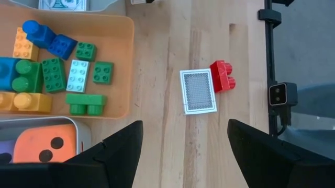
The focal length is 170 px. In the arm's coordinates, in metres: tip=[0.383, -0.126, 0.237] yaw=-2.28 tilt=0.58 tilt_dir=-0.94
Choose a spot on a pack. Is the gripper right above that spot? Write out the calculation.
Pack: pixel (198, 91)
Spot straight below the gripper: (157, 130)
Offset right in the picture ≈ 0.080 m
Offset up in the picture ≈ 0.078 m
Picture right, in the arm's axes = (cos(yaw), sin(yaw)) = (cos(-2.28), sin(-2.28)) = (-0.651, -0.759)
Picture up, in the arm's axes = (-sin(yaw), cos(yaw)) = (0.759, -0.651)
Move = offset right × picture right + offset up × picture up = 0.080 × (-0.651, -0.759) + 0.078 × (0.759, -0.651) = (0.007, -0.111) m
Target = tip + move = (0.383, -0.126) + (0.007, -0.111) = (0.390, -0.237) m
Length of the move = √(0.007² + (-0.111)²) = 0.111 m
Lined up (within 0.02 m)? 0.111 ≥ 0.02, so no
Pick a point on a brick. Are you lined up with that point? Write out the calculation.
Brick: pixel (223, 75)
Spot straight below the gripper: (157, 130)
Offset right in the picture ≈ 0.129 m
Offset up in the picture ≈ 0.108 m
Picture right, in the arm's axes = (cos(yaw), sin(yaw)) = (cos(-2.28), sin(-2.28)) = (-0.651, -0.759)
Picture up, in the arm's axes = (-sin(yaw), cos(yaw)) = (0.759, -0.651)
Move = offset right × picture right + offset up × picture up = 0.129 × (-0.651, -0.759) + 0.108 × (0.759, -0.651) = (-0.002, -0.168) m
Target = tip + move = (0.383, -0.126) + (-0.002, -0.168) = (0.381, -0.294) m
Length of the move = √((-0.002)² + (-0.168)²) = 0.168 m
Lined up (within 0.02 m)? 0.168 ≥ 0.02, so no
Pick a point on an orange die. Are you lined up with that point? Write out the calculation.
Orange die: pixel (45, 146)
Spot straight below the gripper: (157, 130)
Offset right in the picture ≈ -0.164 m
Offset up in the picture ≈ -0.022 m
Picture right, in the arm's axes = (cos(yaw), sin(yaw)) = (cos(-2.28), sin(-2.28)) = (-0.651, -0.759)
Picture up, in the arm's axes = (-sin(yaw), cos(yaw)) = (0.759, -0.651)
Move = offset right × picture right + offset up × picture up = -0.164 × (-0.651, -0.759) + (-0.022) × (0.759, -0.651) = (0.090, 0.139) m
Target = tip + move = (0.383, -0.126) + (0.090, 0.139) = (0.473, 0.013) m
Length of the move = √(0.090² + 0.139²) = 0.166 m
Lined up (within 0.02 m)? 0.166 ≥ 0.02, so no
